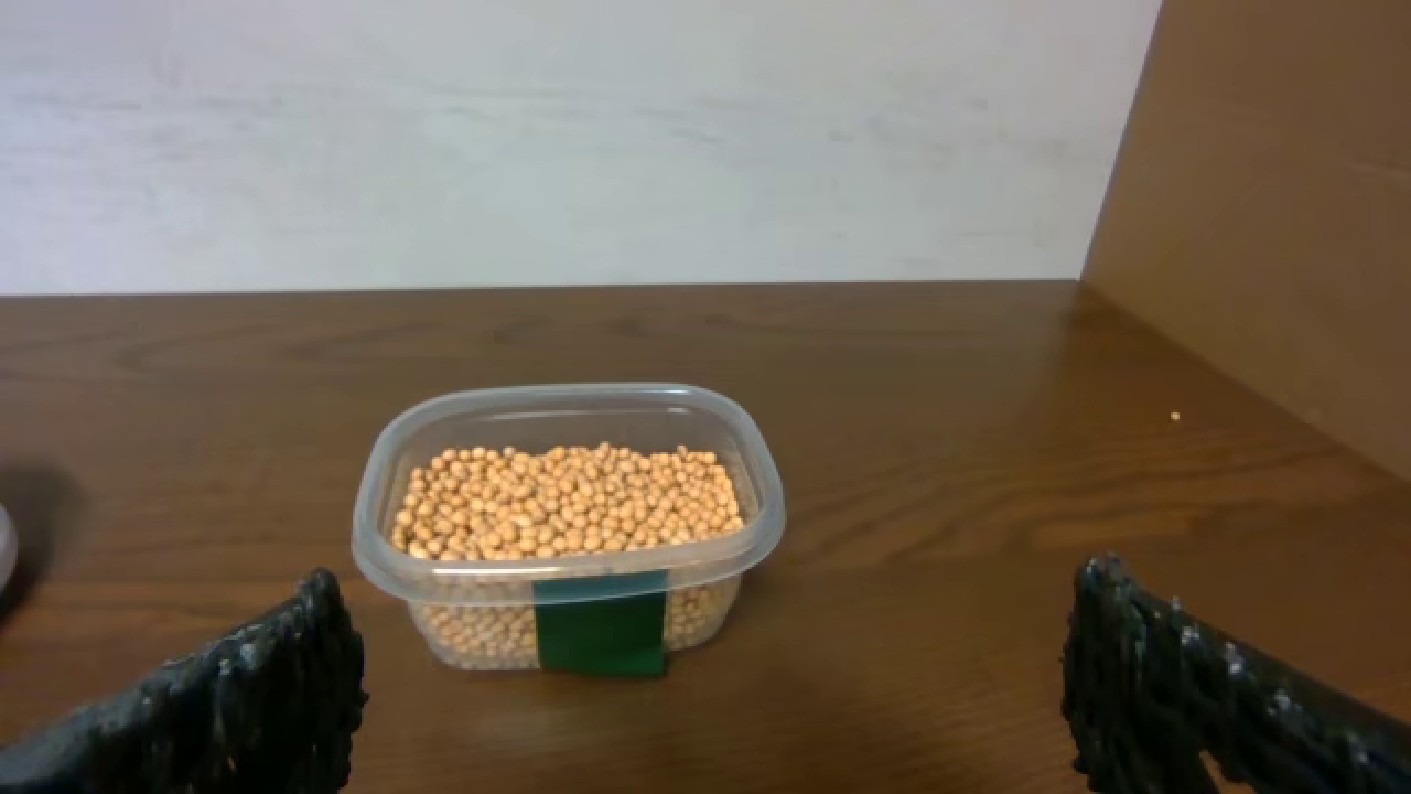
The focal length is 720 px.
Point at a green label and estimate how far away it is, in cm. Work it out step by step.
Position in the image: (600, 636)
Opposite edges: (536, 624), (662, 624)
Span in the image = 662 - 536 = 126 px
Actual span ≈ 4.5 cm
Depth = focal length × actual span / span in the image = 720 × 4.5 / 126 = 25.7 cm
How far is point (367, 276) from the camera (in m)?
0.571
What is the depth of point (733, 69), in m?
0.544
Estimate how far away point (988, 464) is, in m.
0.418
